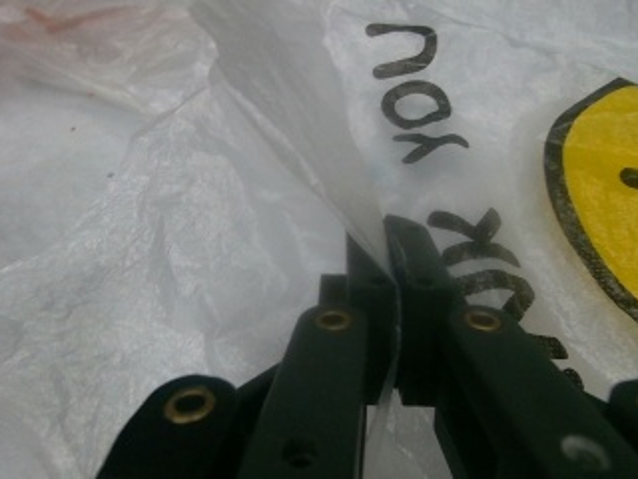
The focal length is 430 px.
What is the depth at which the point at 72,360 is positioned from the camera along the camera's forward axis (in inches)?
5.07

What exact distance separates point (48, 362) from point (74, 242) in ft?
0.142

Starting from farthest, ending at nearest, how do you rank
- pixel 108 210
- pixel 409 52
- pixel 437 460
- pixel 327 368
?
pixel 409 52, pixel 108 210, pixel 437 460, pixel 327 368

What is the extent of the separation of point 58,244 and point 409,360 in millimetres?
132

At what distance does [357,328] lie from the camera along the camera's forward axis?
7.1 centimetres

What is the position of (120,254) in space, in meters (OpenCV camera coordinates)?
(-0.066, 0.005, 0.149)

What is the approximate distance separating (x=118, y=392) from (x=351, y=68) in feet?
0.503

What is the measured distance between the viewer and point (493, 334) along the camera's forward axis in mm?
68

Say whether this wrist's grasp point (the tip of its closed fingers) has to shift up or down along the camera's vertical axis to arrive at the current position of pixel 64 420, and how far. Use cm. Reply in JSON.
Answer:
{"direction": "down", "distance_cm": 3.9}

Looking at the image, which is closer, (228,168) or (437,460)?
(437,460)

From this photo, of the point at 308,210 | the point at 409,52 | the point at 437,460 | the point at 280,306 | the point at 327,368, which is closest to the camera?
the point at 327,368

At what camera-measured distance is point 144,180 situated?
16.8 centimetres

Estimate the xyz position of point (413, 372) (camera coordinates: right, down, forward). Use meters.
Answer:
(0.018, 0.025, 0.079)

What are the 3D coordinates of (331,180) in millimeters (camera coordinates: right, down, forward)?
(5, -20, 146)

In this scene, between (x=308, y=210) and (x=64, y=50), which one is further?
(x=64, y=50)

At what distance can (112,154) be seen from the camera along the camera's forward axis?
7.08 inches

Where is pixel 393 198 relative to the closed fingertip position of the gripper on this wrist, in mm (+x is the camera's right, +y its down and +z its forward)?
(8, -22, 31)

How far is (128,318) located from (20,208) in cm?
7.1

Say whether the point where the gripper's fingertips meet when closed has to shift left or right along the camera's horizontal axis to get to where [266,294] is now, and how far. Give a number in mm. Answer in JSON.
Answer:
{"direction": "left", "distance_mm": 31}

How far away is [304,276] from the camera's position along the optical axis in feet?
0.396

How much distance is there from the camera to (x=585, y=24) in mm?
200

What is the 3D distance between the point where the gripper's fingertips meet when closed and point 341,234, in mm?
21

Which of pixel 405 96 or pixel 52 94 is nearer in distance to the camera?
pixel 405 96

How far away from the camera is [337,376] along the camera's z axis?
0.060 metres

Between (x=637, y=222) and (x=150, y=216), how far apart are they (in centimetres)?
15.5

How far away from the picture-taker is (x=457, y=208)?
134 mm
